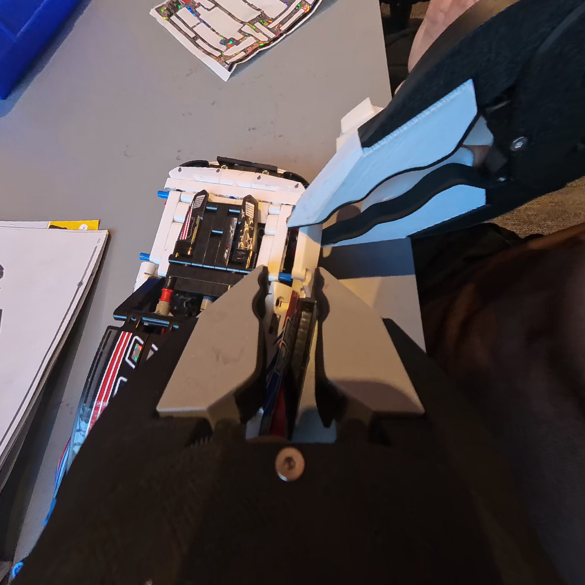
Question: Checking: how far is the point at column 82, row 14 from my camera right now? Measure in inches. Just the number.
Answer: 12

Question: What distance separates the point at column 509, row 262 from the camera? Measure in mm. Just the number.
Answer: 198

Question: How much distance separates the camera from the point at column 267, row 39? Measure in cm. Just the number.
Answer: 27

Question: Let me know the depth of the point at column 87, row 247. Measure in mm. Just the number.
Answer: 223

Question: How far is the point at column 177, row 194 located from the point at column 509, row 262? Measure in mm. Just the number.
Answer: 261

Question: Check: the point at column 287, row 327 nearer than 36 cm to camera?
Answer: yes

